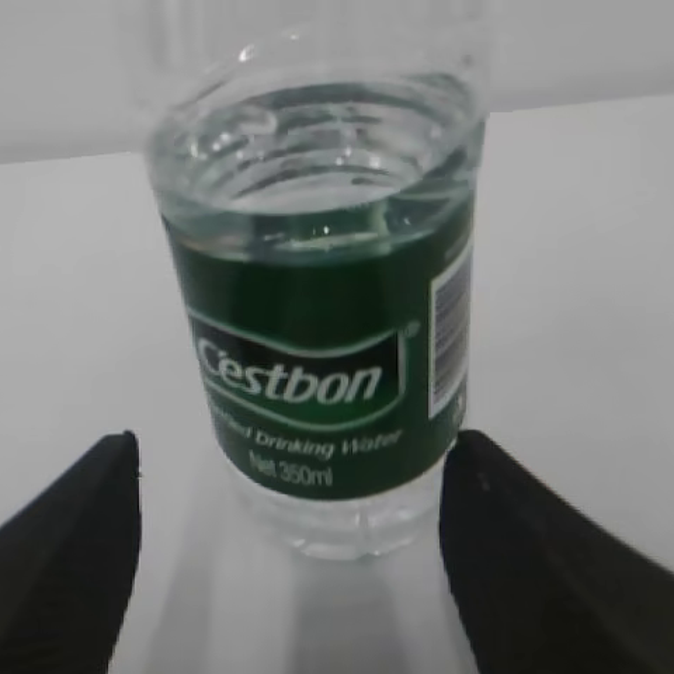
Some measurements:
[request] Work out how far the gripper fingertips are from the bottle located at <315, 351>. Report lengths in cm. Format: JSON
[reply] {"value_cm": 2.1}
